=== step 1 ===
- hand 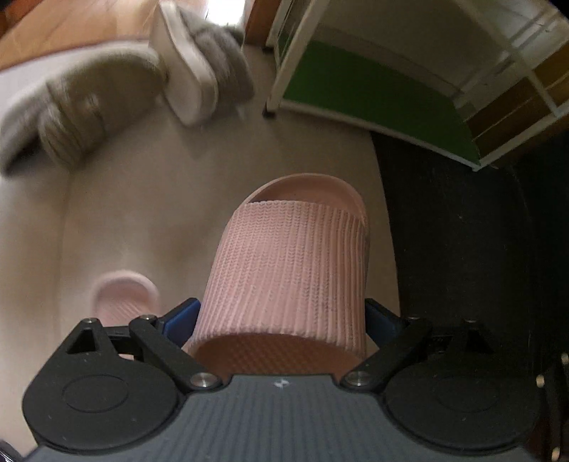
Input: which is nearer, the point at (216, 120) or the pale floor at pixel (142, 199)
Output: The pale floor at pixel (142, 199).
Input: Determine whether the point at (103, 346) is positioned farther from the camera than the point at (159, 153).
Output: No.
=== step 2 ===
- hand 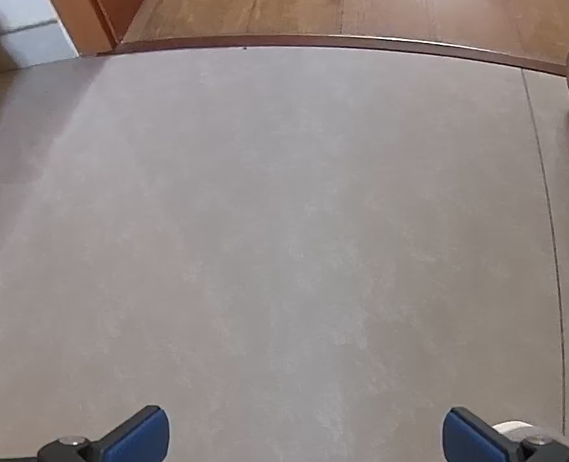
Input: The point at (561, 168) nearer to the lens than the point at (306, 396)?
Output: No.
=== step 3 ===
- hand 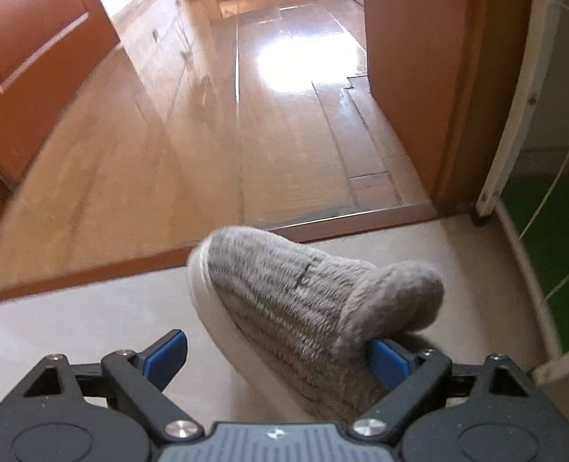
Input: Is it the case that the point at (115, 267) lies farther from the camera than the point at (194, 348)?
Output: Yes.
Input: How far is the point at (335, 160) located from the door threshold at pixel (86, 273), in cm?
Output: 33.8 centimeters.
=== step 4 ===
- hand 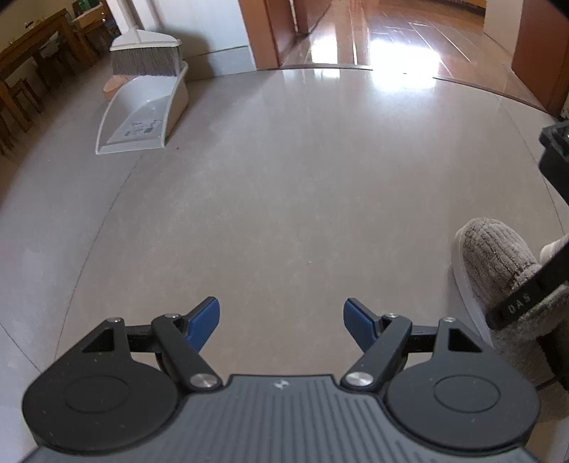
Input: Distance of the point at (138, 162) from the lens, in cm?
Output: 41.9 centimeters.
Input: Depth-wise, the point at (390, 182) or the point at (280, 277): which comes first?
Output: The point at (280, 277).
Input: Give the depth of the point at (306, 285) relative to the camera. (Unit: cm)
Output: 27.7 centimeters.
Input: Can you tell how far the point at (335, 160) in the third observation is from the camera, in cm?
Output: 38.0 centimeters.
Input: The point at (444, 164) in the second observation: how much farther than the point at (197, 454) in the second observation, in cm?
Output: 10.7 centimeters.
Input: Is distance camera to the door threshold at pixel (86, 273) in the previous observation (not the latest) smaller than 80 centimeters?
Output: Yes.
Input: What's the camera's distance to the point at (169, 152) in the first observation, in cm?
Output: 29.5 centimeters.
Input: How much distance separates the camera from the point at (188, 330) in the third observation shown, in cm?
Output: 27.6 centimeters.
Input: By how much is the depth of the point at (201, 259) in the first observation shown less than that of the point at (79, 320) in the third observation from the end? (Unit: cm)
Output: 16.4 centimeters.
